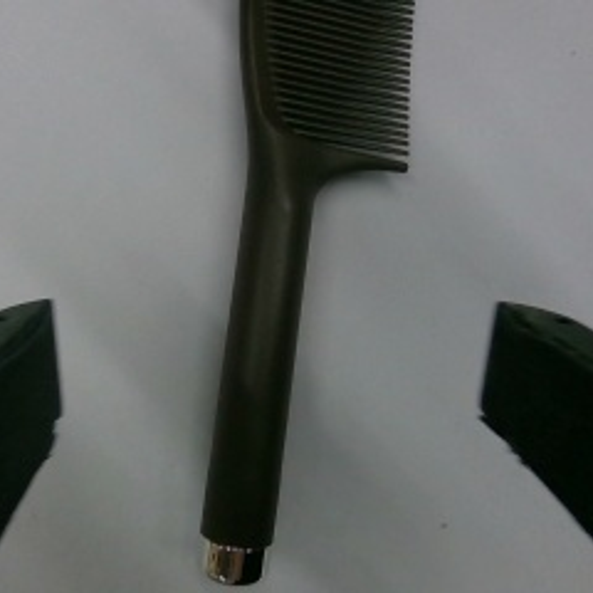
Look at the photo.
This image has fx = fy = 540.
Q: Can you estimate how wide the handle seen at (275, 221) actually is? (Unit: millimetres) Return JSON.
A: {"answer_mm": 17}
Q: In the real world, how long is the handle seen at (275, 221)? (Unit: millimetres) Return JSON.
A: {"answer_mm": 93}
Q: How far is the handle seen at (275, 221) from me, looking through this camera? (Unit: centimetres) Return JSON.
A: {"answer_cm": 13.9}
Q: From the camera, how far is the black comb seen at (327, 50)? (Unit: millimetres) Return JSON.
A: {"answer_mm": 147}
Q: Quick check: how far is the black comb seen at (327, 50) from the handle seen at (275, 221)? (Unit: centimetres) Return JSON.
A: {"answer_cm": 5.1}
